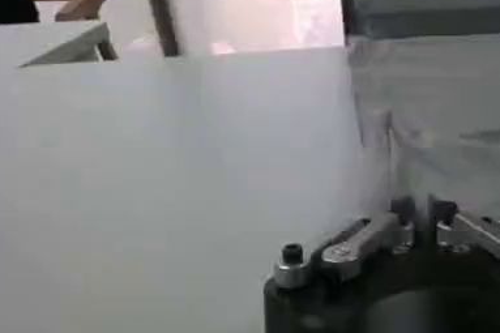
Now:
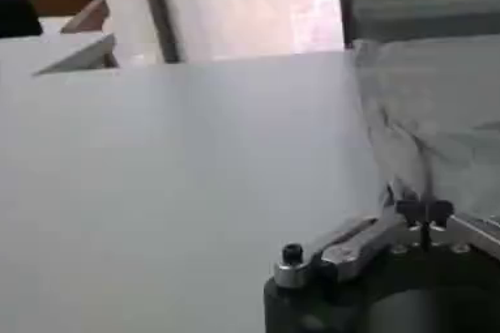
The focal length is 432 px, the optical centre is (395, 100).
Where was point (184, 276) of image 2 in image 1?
[170, 294]
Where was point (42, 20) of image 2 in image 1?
[37, 3]
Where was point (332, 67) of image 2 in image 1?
[330, 65]
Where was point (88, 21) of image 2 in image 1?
[84, 5]
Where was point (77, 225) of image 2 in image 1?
[61, 233]
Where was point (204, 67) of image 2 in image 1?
[202, 61]
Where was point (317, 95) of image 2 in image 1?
[315, 96]
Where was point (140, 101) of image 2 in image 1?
[132, 97]
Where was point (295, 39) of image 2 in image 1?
[295, 27]
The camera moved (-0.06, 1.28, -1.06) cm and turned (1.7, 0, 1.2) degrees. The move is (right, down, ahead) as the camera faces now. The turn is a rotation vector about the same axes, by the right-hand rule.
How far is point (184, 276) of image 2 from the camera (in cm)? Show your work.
Match in image 1: (170, 294)
Lens distortion: small
Corrected for the turn = (170, 294) rotated by (-1.7, 0, -1.2) degrees = (171, 314)
Parallax in y = 314 - 276 = 38 px
Pixels from centre = 314 - 100 = 214 px
Depth = (focal length * move down - pixels from centre * move ahead) / parallax = (432 * 1.28 - 214 * (-1.06)) / 38 = (552.96 - (-226.84)) / 38 = 779.8 / 38 = 20.5 cm
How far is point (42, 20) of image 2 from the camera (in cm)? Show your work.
Match in image 1: (37, 3)
Lens distortion: small
Corrected for the turn = (37, 3) rotated by (-1.7, 0, -1.2) degrees = (37, 24)
Parallax in x = 37 - 42 = -5 px, too small to triangulate
Estimated depth ≈ 144.9 cm
